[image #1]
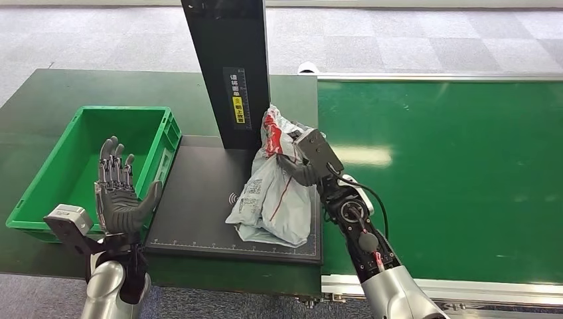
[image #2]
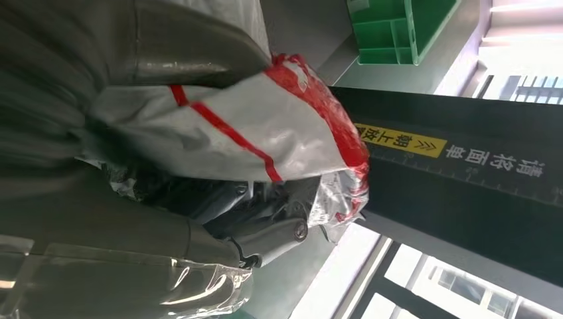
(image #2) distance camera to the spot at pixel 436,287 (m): 1.6
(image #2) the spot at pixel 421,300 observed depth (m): 1.6
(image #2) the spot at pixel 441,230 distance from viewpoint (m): 0.2
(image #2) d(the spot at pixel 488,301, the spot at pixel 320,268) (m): 1.5
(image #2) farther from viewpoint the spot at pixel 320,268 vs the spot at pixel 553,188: spot at pixel 320,268
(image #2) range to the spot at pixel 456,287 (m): 1.6
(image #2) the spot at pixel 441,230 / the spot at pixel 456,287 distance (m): 1.7
